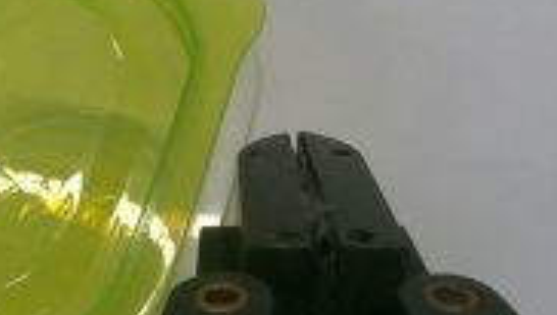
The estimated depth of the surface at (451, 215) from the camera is 16.3 centimeters.
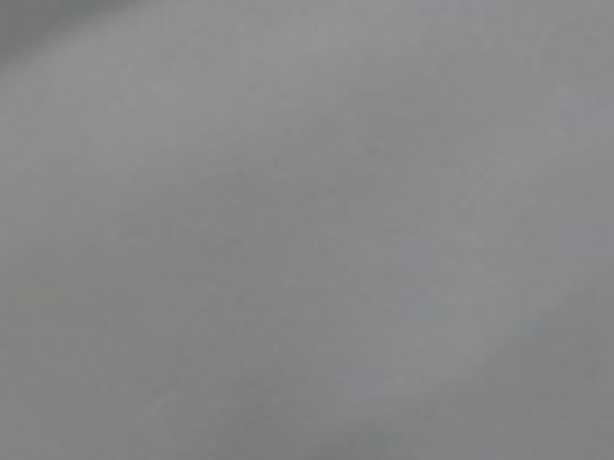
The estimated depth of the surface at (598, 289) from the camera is 17.0 centimeters.
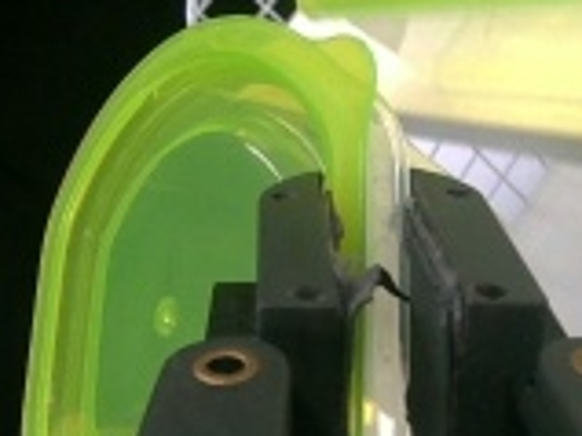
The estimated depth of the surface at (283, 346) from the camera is 7.9 centimeters.
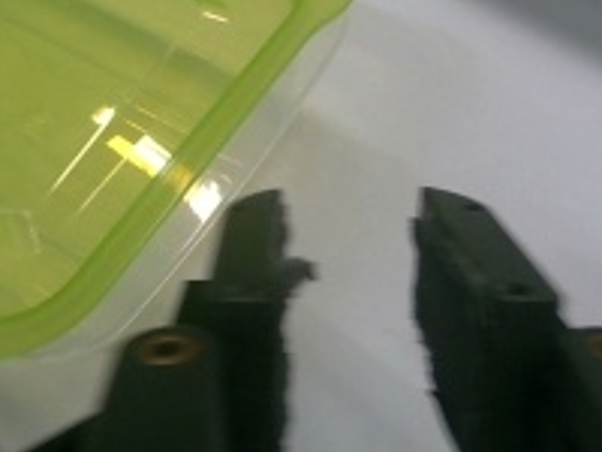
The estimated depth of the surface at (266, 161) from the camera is 17.8 centimeters.
